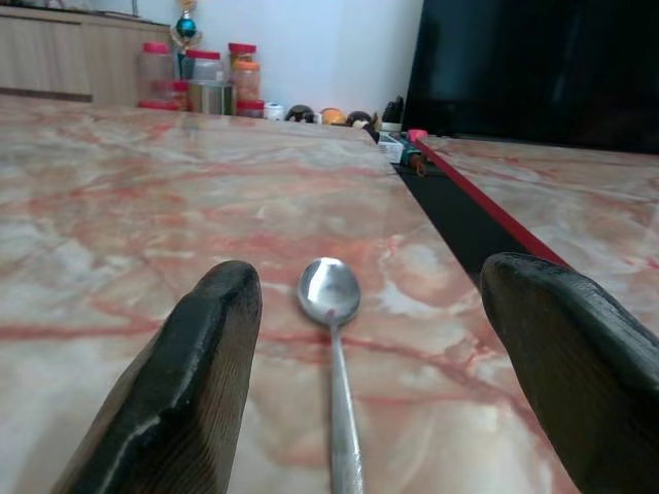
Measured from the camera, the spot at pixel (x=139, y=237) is thirteen inches away.
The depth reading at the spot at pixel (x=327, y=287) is eleven inches.
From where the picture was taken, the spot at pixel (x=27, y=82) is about thirty-nine inches away.
